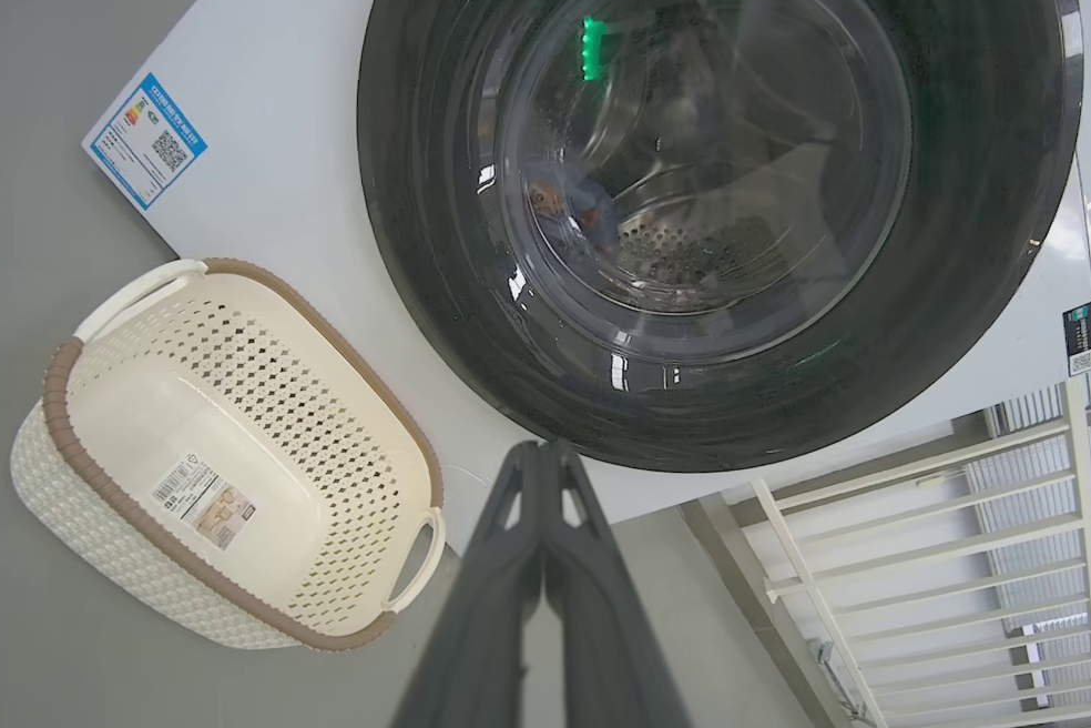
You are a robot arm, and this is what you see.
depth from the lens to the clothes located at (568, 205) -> 45.0 centimeters
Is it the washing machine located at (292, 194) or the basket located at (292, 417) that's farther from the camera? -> The basket
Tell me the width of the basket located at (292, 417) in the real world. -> 28.7 centimeters
